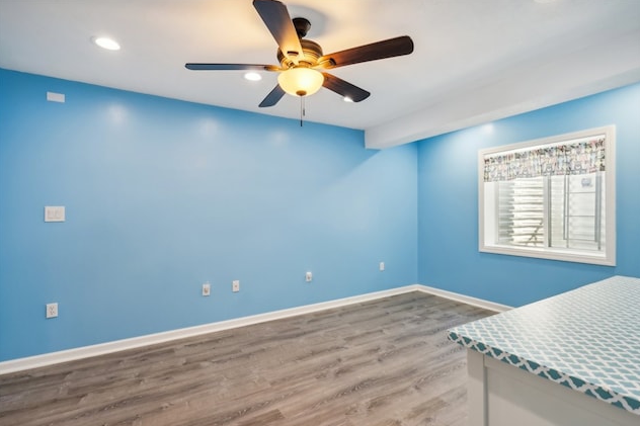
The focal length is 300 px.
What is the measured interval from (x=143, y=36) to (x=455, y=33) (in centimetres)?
217

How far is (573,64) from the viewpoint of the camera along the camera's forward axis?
2346 millimetres

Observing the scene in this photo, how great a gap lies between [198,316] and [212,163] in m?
1.72

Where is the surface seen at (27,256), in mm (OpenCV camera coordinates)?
(-2534, 378, 2604)

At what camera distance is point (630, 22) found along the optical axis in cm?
196

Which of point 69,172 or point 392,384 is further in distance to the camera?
point 69,172

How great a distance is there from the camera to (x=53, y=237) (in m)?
2.69

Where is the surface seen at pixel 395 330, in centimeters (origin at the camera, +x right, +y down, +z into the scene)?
(84, 131, 335)

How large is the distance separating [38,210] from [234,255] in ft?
5.88

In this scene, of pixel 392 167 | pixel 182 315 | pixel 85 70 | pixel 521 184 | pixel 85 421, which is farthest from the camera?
pixel 392 167

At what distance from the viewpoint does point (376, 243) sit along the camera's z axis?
183 inches

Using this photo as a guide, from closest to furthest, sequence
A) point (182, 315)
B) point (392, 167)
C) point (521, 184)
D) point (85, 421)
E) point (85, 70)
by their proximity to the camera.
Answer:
point (85, 421) < point (85, 70) < point (182, 315) < point (521, 184) < point (392, 167)

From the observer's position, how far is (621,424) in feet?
2.23

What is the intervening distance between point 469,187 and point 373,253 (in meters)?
1.68

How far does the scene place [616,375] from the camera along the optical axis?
72 centimetres

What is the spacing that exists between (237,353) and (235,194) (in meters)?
1.72

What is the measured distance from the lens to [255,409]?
2046 millimetres

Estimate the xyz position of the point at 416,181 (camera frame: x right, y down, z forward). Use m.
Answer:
(1.64, -0.53, 5.08)

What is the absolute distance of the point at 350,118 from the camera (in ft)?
12.9

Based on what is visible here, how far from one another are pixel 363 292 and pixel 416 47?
3.32m

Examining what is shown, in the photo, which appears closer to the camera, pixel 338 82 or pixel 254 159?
pixel 338 82

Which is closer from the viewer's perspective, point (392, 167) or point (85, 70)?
point (85, 70)

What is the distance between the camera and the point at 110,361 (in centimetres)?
270
